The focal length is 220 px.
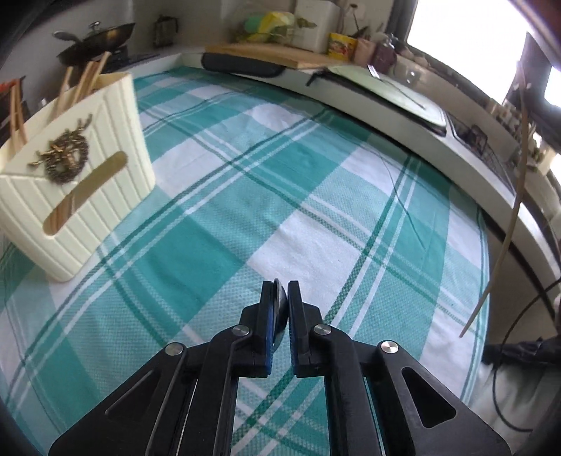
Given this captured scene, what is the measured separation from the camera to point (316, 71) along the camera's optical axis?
0.33 m

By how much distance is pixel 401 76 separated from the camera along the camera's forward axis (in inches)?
21.66

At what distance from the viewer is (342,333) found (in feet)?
0.25

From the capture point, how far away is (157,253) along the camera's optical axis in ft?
0.53

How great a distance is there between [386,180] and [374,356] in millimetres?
251

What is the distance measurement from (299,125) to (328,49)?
0.66m

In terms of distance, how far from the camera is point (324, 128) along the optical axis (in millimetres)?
311

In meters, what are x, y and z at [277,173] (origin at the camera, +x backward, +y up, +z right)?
(-0.233, 0.065, -0.001)

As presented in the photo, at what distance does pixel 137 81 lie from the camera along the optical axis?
0.39m

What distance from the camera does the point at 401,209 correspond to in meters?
0.23

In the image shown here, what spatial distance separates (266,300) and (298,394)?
0.269 feet

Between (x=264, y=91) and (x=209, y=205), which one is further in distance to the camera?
(x=264, y=91)

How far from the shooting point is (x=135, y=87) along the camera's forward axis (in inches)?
14.65

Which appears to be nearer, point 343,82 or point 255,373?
point 255,373

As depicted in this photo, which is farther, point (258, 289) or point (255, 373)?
point (258, 289)

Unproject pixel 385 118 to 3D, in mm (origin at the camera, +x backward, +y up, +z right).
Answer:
(-299, 193, 182)

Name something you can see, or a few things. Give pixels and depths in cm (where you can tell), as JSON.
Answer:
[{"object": "cream utensil holder", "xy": [88, 182]}, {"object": "metal spoon", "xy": [279, 307]}, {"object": "teal checked cloth", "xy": [316, 196], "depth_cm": 22.0}]

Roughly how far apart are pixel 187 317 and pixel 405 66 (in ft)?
3.15
